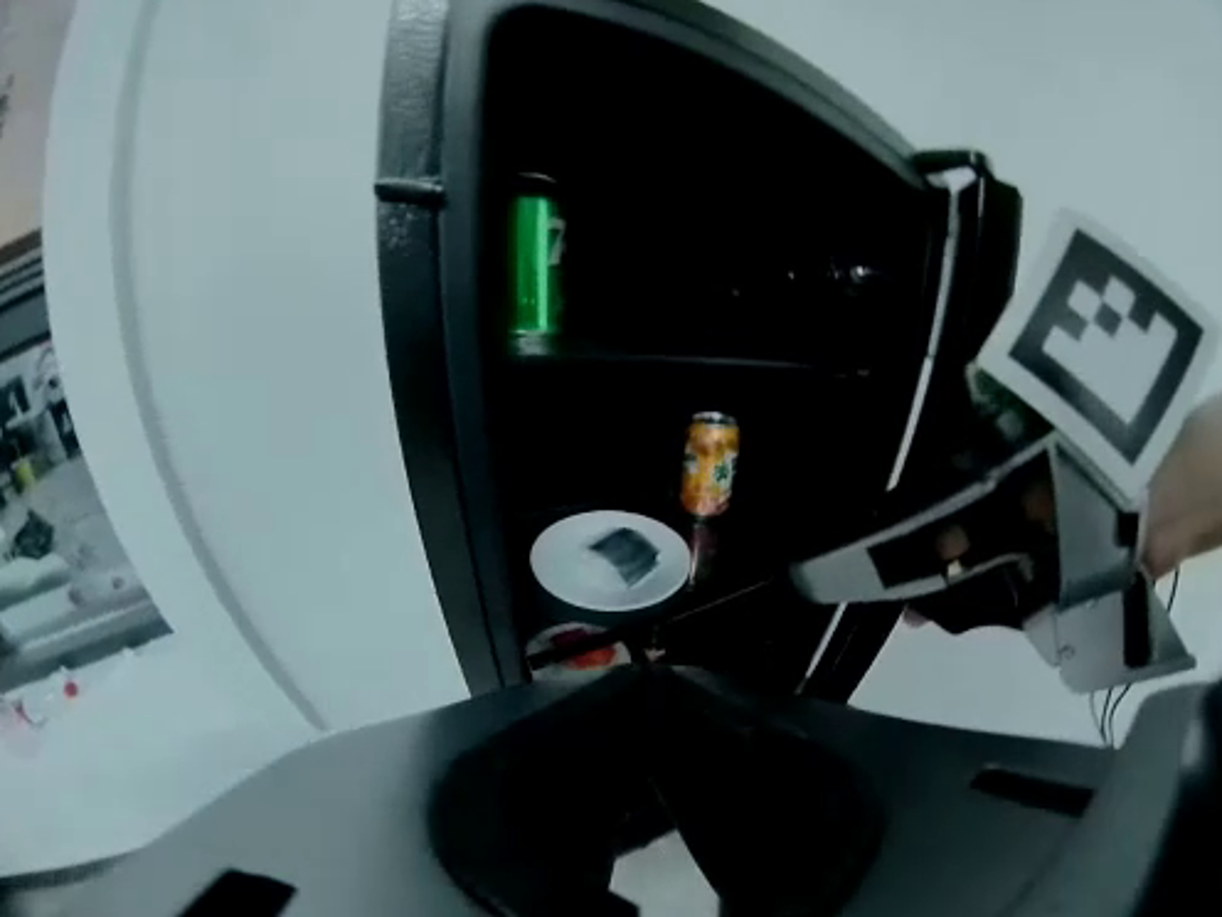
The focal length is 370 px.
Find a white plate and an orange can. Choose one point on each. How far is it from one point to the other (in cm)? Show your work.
White plate: at (567, 570), depth ≈ 31.4 cm
Orange can: at (710, 437), depth ≈ 38.7 cm
Gap in the image plane ≈ 18.7 cm
Depth gap = 38.7 - 31.4 = 7.3 cm
Total distance = √(gap in the image plane² + depth gap²) = √(18.7² + 7.3²) = 20.1 cm
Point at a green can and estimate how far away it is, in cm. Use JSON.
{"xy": [535, 210], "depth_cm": 20.6}
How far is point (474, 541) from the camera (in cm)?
14.8
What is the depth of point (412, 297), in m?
0.101
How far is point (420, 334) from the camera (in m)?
0.107
